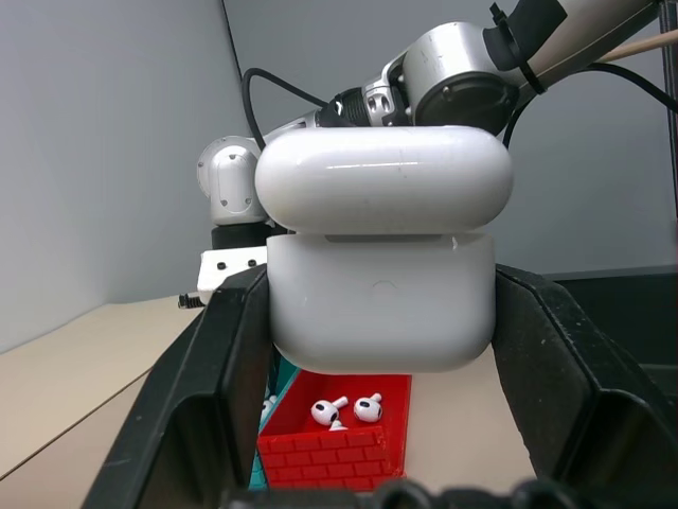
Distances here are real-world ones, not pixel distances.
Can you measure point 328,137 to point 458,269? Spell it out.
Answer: four centimetres
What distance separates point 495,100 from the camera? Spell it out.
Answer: twenty-seven centimetres
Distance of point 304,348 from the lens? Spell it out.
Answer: nine centimetres
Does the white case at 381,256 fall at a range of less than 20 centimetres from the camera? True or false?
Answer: true
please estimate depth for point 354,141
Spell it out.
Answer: eight centimetres
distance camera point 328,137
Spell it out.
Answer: eight centimetres
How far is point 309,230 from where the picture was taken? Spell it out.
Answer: eight centimetres
